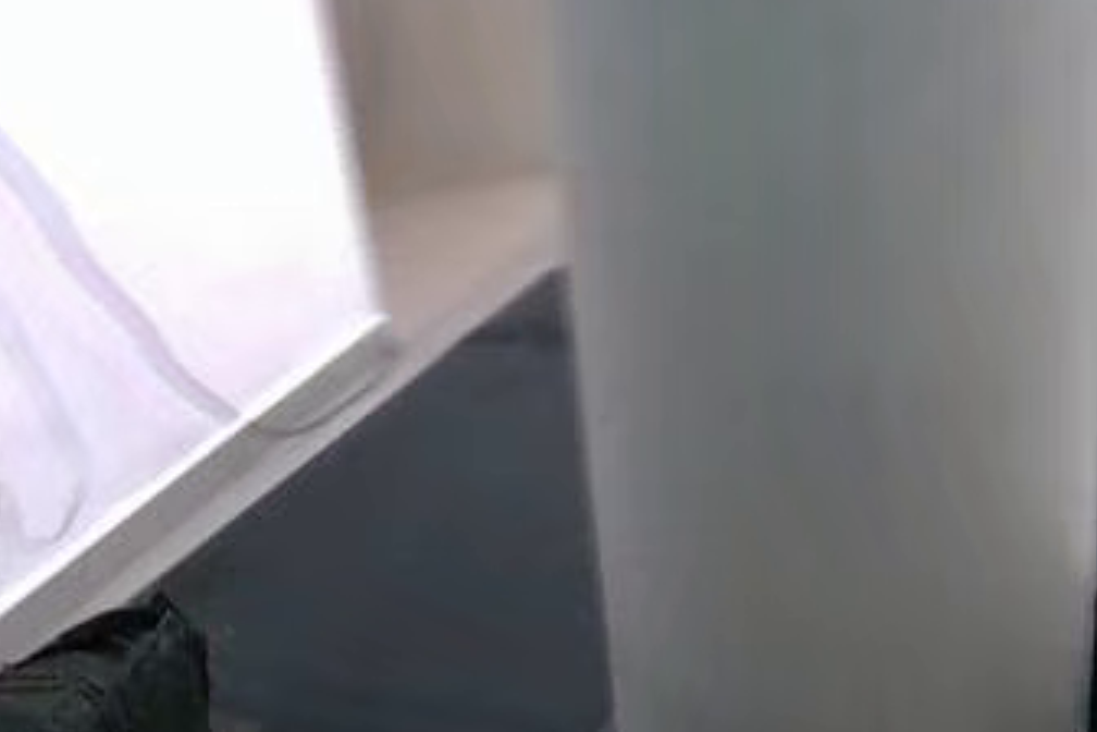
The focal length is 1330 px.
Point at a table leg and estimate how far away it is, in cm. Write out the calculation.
Location: (834, 488)
Opposite edges: (597, 521), (1096, 517)
Size in the image = sqrt((1096 - 597)**2 + (521 - 517)**2) = 499 px
Physical size ~ 3.2 cm
Depth = focal length * physical size / size in the image = 1330 * 3.2 / 499 = 8.5 cm
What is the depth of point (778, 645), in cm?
8.3
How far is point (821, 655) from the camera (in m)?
0.08
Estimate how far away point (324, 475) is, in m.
0.44
